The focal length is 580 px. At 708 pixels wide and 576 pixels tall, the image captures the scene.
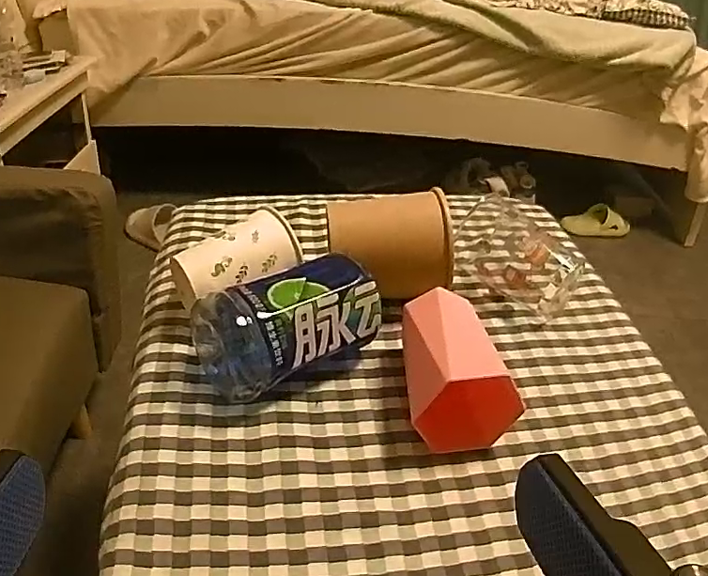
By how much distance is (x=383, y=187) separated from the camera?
5.748 ft

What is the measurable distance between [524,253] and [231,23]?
3.597 feet

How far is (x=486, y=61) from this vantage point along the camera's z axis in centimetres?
135.8

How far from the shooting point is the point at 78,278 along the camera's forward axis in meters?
0.783

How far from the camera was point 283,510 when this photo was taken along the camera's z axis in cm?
29.5

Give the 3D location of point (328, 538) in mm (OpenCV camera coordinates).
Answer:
(-11, 131, 283)

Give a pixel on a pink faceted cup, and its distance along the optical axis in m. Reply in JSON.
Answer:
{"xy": [456, 371], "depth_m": 0.311}

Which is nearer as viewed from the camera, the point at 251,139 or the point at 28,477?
the point at 28,477

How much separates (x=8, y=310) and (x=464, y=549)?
68.8 cm

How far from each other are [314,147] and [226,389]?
155.1cm

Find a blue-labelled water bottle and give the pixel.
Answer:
[289, 327]

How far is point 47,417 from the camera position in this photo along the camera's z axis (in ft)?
2.151

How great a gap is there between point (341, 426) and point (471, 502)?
93 millimetres

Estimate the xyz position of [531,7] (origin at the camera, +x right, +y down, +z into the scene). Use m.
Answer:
(0.478, -0.721, 1.329)

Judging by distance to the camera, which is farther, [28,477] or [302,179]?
[302,179]

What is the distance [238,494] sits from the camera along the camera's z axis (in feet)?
0.985

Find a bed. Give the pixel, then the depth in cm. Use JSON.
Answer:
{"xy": [393, 54], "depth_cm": 135.4}

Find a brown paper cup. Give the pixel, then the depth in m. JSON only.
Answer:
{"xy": [393, 249], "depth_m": 0.406}

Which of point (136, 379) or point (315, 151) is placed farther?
point (315, 151)

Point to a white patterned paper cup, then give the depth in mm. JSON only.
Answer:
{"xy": [238, 252], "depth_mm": 389}

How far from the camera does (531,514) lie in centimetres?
10.8

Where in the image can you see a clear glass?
[525, 252]

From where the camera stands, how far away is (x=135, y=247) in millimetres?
1370
